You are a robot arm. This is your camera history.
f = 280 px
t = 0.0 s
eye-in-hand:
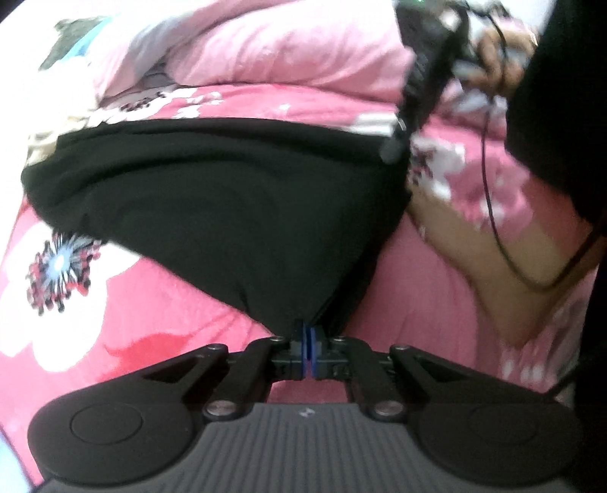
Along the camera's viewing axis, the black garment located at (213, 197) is 0.258 m out.
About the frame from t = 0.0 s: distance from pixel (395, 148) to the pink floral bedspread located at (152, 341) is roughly 0.259 m
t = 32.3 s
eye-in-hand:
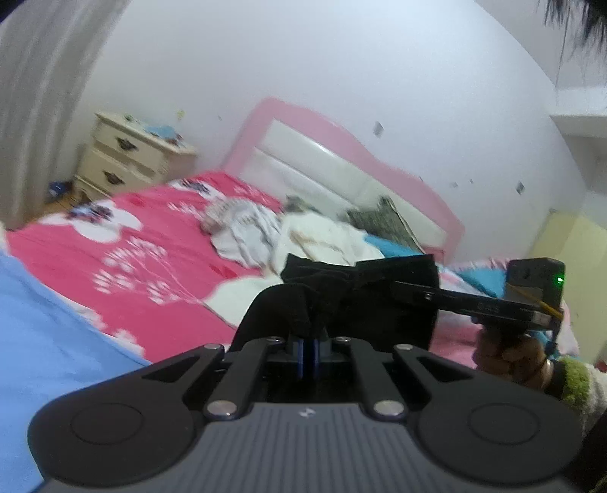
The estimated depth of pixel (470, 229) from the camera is 1.676 m.
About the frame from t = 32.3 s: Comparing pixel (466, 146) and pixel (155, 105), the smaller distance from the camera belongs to pixel (155, 105).
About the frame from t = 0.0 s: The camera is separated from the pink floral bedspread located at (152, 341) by 0.185 m.
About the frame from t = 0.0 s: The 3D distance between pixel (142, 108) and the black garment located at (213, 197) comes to 0.385 m.
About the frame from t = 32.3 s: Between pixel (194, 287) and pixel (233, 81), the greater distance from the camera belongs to pixel (233, 81).
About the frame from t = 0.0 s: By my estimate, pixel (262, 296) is 0.206 m from the camera.
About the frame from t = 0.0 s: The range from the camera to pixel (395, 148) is 0.234 m.
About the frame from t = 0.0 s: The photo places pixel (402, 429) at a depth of 0.052 m.
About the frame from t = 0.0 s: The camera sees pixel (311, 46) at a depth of 0.375 m.
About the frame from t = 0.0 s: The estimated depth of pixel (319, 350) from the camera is 0.101 m.
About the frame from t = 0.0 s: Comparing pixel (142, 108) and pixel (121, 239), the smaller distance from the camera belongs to pixel (121, 239).
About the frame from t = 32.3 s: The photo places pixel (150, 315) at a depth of 0.338 m.
